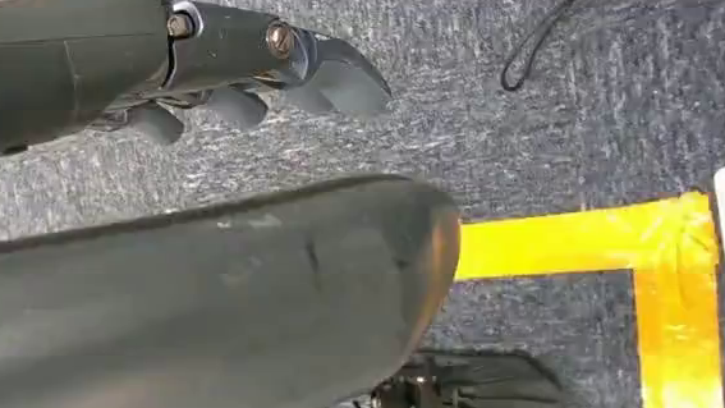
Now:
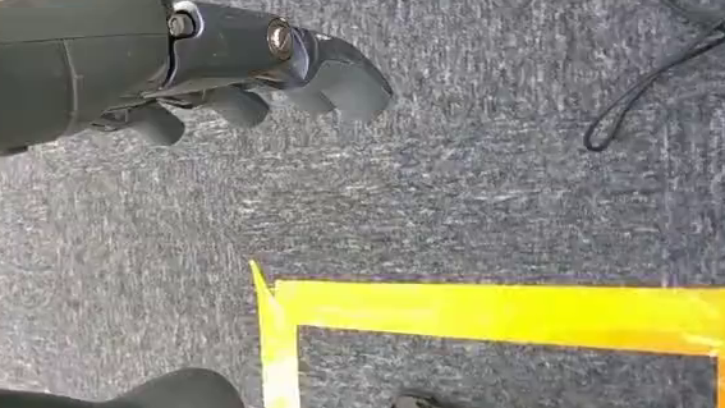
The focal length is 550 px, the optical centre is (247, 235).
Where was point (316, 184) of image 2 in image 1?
[256, 151]
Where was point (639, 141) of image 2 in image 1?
[550, 77]
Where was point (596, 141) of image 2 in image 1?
[512, 81]
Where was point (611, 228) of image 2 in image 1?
[532, 161]
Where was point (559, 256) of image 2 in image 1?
[489, 193]
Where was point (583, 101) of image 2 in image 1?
[496, 45]
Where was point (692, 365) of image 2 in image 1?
[612, 278]
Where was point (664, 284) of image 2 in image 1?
[582, 208]
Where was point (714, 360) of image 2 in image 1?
[630, 271]
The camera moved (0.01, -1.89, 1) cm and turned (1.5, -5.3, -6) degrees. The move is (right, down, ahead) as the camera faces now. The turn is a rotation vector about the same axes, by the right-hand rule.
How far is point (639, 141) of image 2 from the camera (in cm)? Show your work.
Match in image 1: (550, 77)
Lens distortion: small
Without the rotation = (550, 77) rotated by (-1.5, 5.3, 6) degrees = (633, 120)
Shift in y = 120 - 141 = -21 px
Pixels from centre = 120 - 235 = -115 px
Depth = (focal length * move down - pixels from centre * move ahead) / shift = (550 * (-1.89) - (-115) * 1) / (-21) = (-1039.5 - (-115)) / (-21) = -924.5 / (-21) = 44.0 cm
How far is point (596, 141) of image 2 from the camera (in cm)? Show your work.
Match in image 1: (512, 81)
Lens distortion: small
Without the rotation = (512, 81) rotated by (-1.5, 5.3, 6) degrees = (591, 121)
Shift in y = 121 - 141 = -20 px
Pixels from centre = 121 - 235 = -114 px
Depth = (focal length * move down - pixels from centre * move ahead) / shift = (550 * (-1.89) - (-114) * 1) / (-20) = (-1039.5 - (-114)) / (-20) = -925.5 / (-20) = 46.3 cm
